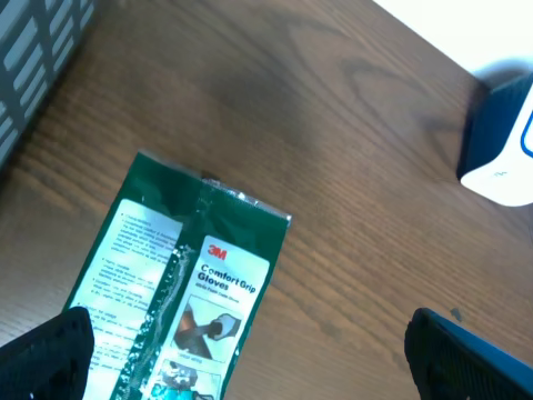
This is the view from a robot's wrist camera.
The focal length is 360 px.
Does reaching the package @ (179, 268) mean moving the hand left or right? left
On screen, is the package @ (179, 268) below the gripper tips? no
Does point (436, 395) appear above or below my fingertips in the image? below
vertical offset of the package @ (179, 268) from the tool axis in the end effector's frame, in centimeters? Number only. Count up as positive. -9.2
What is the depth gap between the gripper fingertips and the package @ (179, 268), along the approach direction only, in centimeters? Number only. 14.9
